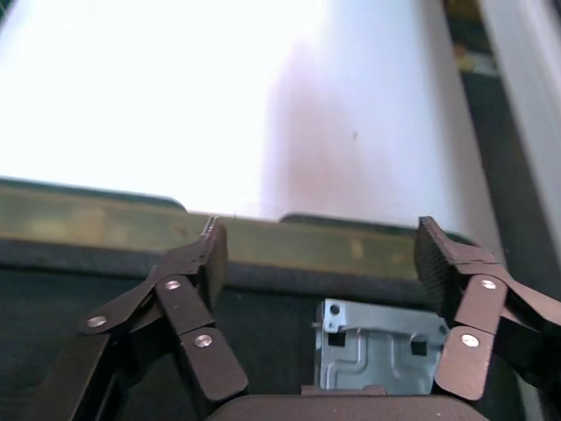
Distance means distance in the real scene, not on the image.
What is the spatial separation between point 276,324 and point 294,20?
0.41m

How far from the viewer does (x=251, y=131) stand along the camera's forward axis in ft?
1.39

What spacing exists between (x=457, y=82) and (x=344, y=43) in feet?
0.53

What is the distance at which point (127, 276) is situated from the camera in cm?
28.9

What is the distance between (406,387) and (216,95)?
0.35 m

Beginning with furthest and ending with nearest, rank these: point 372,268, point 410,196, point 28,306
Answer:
point 410,196, point 372,268, point 28,306

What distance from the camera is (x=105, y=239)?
0.999 feet

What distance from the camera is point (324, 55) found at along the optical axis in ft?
1.62

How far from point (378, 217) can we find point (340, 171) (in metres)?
0.07

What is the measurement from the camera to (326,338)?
28.8 cm

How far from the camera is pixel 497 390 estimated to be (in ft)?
0.98

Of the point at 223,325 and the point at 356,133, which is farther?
the point at 356,133

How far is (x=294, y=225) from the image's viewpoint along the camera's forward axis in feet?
1.11

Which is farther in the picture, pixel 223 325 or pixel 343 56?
pixel 343 56

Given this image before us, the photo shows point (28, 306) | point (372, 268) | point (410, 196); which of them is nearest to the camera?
point (28, 306)

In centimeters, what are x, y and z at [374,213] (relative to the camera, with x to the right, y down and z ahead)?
(9.7, 0.3, 39.0)

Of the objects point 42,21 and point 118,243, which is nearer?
point 118,243

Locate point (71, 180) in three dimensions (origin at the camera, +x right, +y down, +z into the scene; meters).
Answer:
(-0.196, -0.028, 0.366)

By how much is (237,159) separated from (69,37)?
250 millimetres

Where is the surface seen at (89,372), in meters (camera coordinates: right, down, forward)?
(-0.040, 0.034, 0.082)

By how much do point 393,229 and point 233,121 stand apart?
0.21 m

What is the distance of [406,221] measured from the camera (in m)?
0.39

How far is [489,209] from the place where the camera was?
1.352 feet
